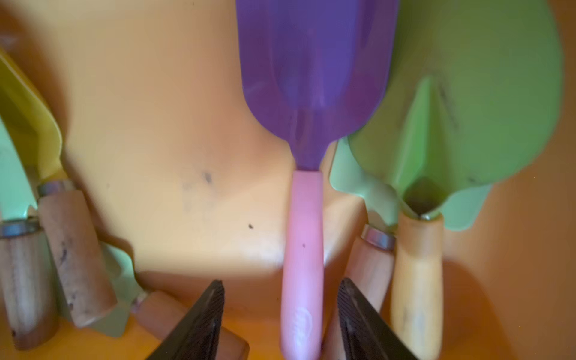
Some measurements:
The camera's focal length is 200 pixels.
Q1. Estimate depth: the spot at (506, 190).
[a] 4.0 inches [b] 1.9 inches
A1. a

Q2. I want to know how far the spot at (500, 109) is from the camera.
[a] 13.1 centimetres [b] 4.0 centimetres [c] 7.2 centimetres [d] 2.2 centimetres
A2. c

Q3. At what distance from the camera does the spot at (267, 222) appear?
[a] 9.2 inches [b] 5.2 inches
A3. b

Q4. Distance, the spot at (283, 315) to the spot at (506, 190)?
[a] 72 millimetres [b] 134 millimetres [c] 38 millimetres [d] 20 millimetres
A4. b

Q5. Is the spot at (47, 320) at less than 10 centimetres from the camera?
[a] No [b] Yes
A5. a

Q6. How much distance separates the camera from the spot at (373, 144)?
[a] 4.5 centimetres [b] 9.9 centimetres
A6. b

